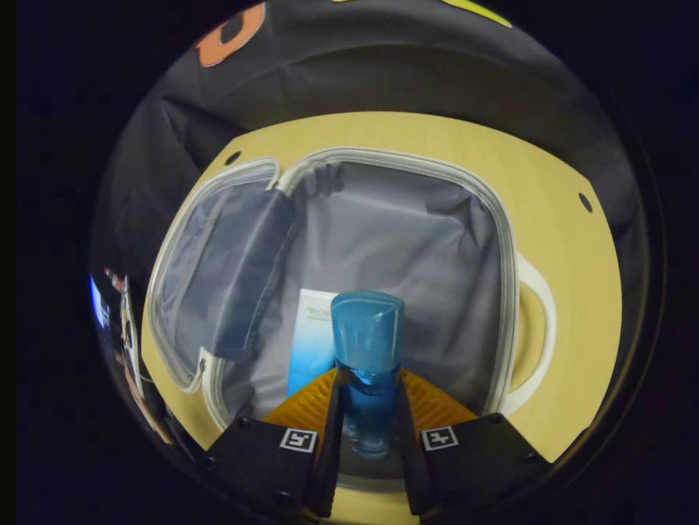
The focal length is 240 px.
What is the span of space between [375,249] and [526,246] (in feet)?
0.658

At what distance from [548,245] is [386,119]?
1.335ft

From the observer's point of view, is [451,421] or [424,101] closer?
[451,421]

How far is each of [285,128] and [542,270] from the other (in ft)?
1.985

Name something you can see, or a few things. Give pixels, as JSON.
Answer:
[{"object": "white-and-blue skin care box", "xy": [309, 339]}, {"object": "clear blue bottle", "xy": [366, 350]}]

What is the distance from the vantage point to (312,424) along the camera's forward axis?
7.5 cm

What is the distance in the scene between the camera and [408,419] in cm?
7.8

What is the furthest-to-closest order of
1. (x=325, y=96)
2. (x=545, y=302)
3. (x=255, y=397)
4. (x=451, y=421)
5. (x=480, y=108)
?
(x=325, y=96) > (x=480, y=108) > (x=255, y=397) > (x=545, y=302) > (x=451, y=421)

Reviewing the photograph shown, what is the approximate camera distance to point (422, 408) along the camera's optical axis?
3.35 inches

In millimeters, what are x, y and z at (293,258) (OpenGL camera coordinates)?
(-62, 5, -248)

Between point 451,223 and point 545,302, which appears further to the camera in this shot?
point 451,223

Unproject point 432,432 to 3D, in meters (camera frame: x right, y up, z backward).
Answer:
(0.030, -0.075, -0.060)

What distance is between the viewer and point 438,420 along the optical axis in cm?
7.3

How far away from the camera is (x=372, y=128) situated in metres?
0.376

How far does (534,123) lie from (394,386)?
541mm

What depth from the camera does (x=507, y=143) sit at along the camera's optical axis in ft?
1.022

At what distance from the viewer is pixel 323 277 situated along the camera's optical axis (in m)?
0.246

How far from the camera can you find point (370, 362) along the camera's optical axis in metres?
0.110
